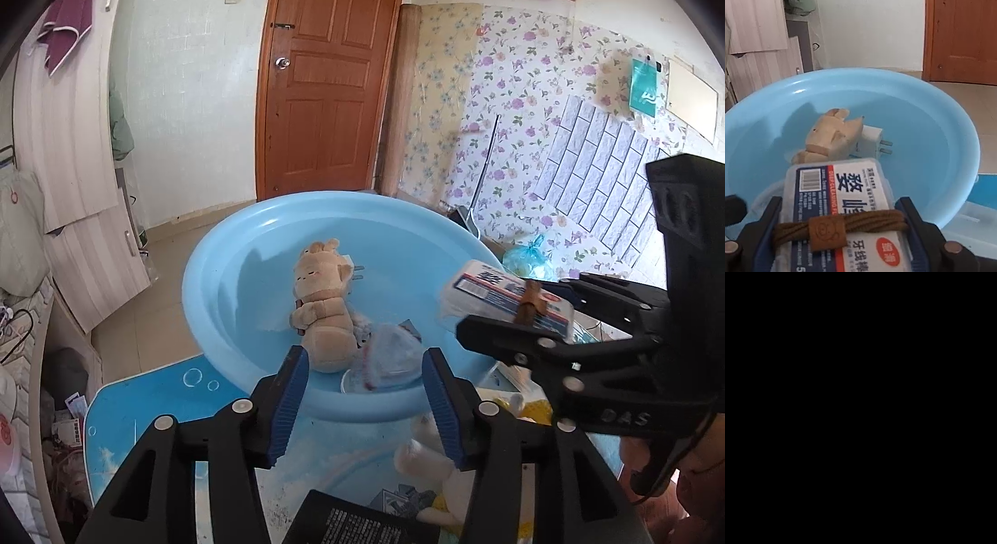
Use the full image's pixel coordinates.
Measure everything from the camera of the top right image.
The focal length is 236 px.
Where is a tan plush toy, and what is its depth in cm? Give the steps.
Position in the image: (832, 133)
Edge pixels: (810, 130), (849, 154)
Apparent size = sqrt((849 - 810)^2 + (154 - 130)^2) = 46 px
True size: about 4.7 cm
Depth = focal length * true size / apparent size = 236 * 4.7 / 46 = 24.1 cm
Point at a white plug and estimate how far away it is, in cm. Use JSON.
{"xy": [874, 145], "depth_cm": 27.4}
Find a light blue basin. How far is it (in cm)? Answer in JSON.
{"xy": [958, 126], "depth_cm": 19.2}
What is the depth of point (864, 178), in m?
0.115
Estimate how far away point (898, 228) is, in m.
0.090
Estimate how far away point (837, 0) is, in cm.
128.3
